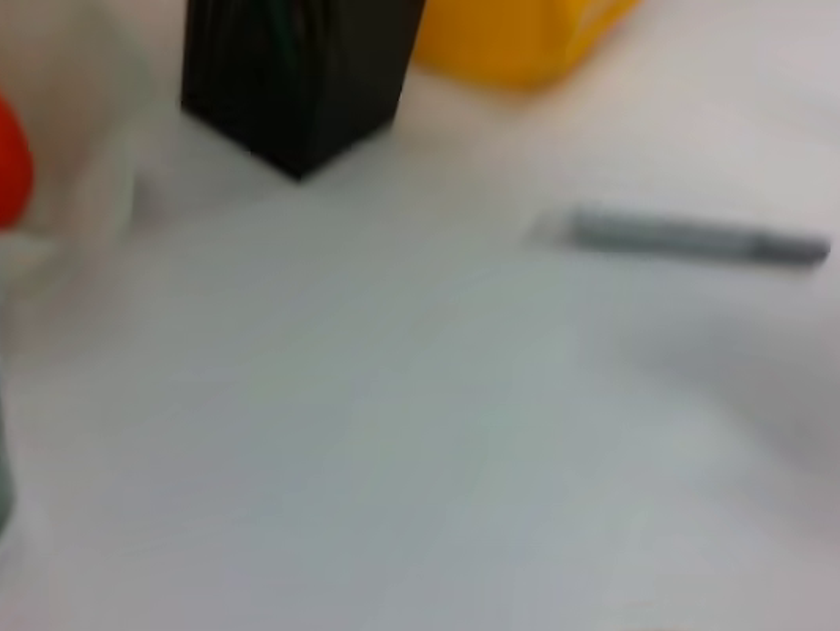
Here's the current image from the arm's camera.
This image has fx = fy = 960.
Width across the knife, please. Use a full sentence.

The knife is roughly 1.8 cm across.

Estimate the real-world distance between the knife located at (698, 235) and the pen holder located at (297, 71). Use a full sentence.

distance from the knife to the pen holder is roughly 18.4 cm

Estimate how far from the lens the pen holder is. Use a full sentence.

The pen holder lies at roughly 37.6 cm from the camera.

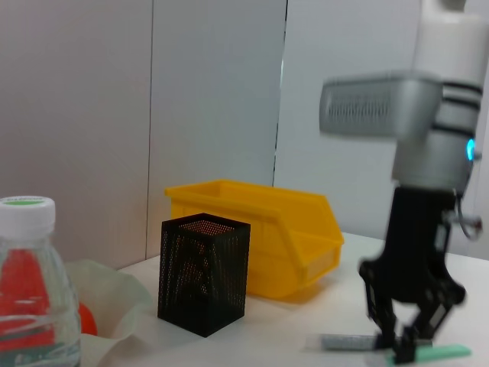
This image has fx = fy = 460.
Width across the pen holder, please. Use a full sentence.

The pen holder is roughly 9.7 cm across.

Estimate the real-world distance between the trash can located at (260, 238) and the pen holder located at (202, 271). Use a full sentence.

distance from the trash can to the pen holder is roughly 12.0 cm

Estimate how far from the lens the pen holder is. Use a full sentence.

The pen holder lies at roughly 47.7 cm from the camera.

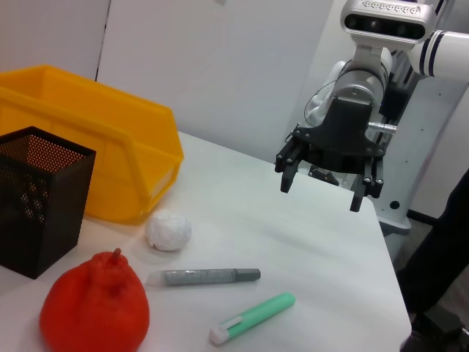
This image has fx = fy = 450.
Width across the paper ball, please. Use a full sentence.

The paper ball is roughly 5.1 cm across.

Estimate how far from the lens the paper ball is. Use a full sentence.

The paper ball lies at roughly 48.6 cm from the camera.

